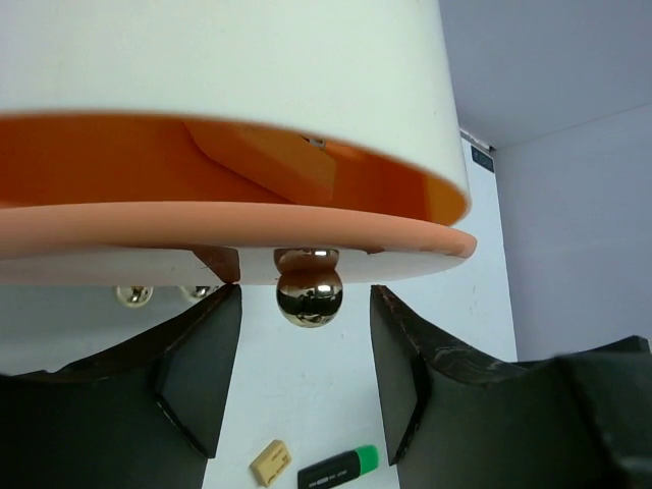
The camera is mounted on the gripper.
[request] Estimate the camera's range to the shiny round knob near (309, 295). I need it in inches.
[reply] 5 inches
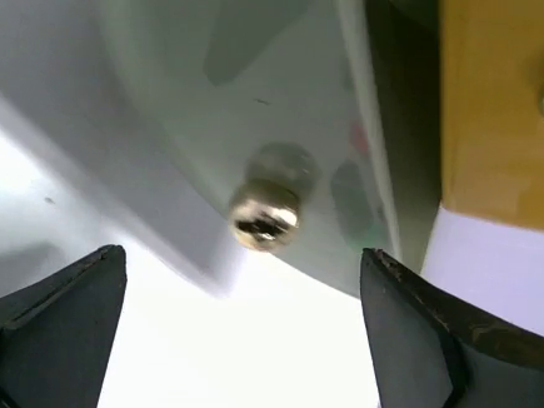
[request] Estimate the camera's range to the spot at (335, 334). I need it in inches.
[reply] 19 inches
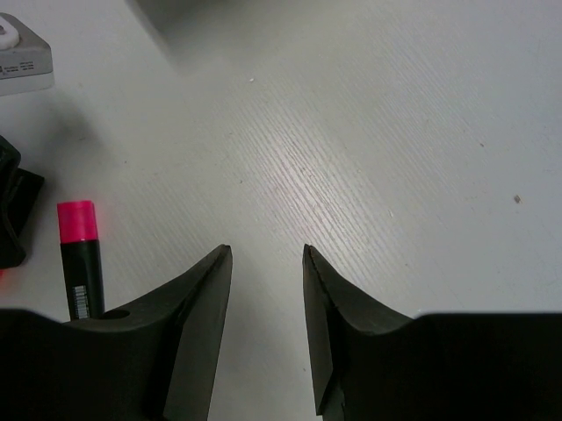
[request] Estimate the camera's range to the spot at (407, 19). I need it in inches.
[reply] 12 inches
